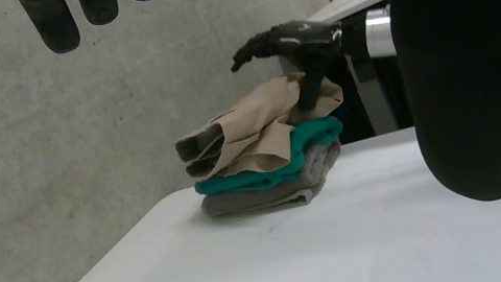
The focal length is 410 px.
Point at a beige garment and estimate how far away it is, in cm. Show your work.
Location: (246, 138)
Endpoints: (242, 98), (286, 164)
Span in pixels = sqrt((286 - 242)**2 + (164 - 98)**2) = 79 px
Real span ~ 10.8 cm
Depth = focal length * real span / span in pixels = 410 * 10.8 / 79 = 56.1 cm
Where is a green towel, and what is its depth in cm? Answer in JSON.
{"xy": [318, 132], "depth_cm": 61.3}
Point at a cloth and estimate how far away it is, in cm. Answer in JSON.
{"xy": [293, 194], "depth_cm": 59.3}
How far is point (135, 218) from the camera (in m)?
0.89
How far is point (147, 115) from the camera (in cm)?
100.8
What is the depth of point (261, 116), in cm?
54.5
